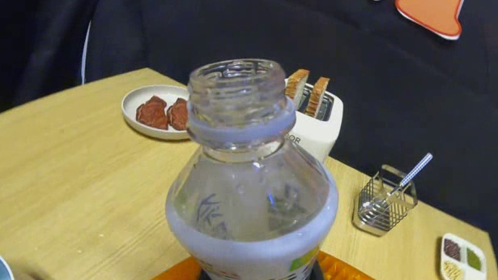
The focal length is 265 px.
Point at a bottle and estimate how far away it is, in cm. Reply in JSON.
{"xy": [251, 200], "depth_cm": 8.0}
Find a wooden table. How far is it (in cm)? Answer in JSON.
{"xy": [64, 191], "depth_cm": 30.3}
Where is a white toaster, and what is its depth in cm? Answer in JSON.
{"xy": [316, 122], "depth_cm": 34.5}
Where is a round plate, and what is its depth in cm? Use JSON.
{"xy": [154, 133], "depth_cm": 46.8}
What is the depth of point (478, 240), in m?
0.436
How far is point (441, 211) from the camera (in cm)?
53.4
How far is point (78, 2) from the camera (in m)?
0.644
